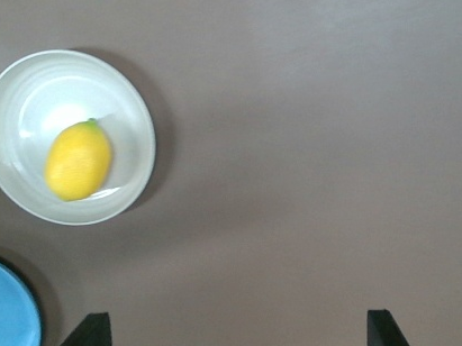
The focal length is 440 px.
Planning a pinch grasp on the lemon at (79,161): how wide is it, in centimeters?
7.9 cm
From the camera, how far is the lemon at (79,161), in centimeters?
44.4 cm
